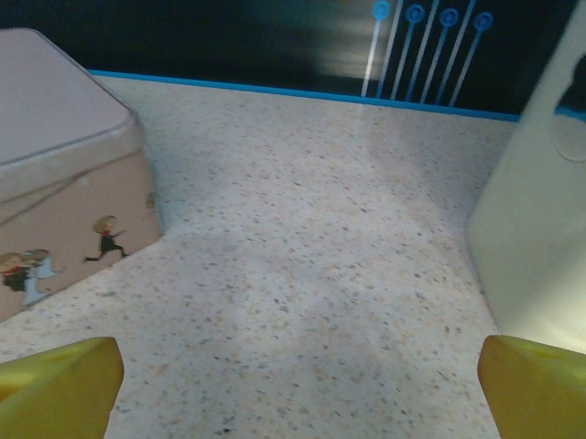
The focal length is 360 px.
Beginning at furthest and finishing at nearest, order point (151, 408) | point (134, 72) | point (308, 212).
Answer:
1. point (134, 72)
2. point (308, 212)
3. point (151, 408)

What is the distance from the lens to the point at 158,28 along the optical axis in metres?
0.414

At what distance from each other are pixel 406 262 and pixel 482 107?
30.8 cm

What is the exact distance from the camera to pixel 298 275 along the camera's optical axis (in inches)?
8.88

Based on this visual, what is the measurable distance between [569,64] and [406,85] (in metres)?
0.283

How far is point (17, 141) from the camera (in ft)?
0.529

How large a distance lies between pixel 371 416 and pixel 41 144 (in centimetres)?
19.8

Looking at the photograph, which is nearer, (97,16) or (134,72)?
(97,16)

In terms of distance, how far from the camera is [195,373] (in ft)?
0.580

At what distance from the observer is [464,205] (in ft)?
0.948

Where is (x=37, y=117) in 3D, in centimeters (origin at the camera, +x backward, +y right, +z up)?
(-17.6, -12.7, 5.3)

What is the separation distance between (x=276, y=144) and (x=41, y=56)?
18.3 cm

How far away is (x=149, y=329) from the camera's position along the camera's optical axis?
0.191m

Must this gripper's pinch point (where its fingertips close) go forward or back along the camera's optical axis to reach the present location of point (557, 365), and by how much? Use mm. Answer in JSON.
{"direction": "back", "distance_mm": 21}

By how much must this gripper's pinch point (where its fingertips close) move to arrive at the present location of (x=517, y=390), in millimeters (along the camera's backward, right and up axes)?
(14, 48, -3)

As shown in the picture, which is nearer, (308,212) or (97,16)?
(308,212)

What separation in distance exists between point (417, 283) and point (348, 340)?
63 mm

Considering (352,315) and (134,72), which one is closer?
(352,315)

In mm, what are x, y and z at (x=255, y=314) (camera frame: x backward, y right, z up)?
(-204, -22, -52)

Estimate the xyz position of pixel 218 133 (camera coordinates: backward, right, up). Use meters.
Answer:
(-0.340, -0.072, 0.086)

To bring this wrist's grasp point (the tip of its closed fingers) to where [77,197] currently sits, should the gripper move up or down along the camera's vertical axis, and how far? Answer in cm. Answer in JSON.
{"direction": "up", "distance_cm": 4.8}

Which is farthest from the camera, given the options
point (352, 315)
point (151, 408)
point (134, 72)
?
point (134, 72)

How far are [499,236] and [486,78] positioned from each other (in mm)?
291

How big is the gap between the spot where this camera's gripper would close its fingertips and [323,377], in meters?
0.099

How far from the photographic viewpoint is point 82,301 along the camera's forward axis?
7.90 inches

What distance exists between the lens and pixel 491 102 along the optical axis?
17.24 inches

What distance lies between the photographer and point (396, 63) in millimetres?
418
